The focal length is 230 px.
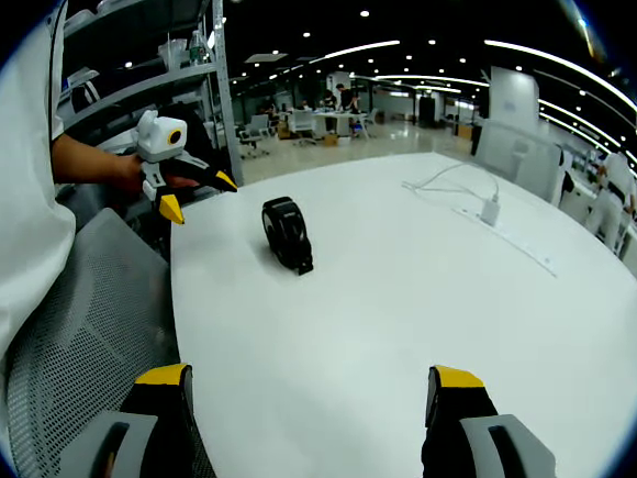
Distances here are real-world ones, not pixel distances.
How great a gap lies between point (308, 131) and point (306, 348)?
4.987 metres

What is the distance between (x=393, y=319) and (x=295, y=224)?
171 mm

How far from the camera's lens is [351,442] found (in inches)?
5.20

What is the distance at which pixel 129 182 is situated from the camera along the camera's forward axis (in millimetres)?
288

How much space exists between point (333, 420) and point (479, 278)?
10.51 inches

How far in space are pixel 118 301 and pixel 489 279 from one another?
499mm

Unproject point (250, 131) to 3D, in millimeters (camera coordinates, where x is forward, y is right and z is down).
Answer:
(4516, -1433, -2351)

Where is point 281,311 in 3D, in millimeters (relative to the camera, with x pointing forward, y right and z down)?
(254, -42, 82)

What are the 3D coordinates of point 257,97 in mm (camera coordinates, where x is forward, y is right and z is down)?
(4757, -1430, -3460)

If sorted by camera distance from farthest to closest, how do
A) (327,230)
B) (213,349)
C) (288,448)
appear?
(327,230) → (213,349) → (288,448)

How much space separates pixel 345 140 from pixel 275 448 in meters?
4.636

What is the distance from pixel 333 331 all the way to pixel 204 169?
1.012ft

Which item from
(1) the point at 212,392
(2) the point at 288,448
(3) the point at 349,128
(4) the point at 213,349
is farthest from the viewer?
(3) the point at 349,128

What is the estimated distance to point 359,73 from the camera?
4.687 metres

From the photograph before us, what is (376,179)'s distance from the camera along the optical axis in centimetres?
58.5

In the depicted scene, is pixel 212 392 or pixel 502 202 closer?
pixel 212 392

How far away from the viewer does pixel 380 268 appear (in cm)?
30.5

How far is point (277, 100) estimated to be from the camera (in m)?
4.907

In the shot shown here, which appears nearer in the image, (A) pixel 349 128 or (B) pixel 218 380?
(B) pixel 218 380

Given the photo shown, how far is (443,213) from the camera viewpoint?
426 mm

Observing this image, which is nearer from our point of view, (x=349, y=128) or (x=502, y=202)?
(x=502, y=202)

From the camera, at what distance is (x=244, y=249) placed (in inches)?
14.27

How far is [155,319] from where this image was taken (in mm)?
254
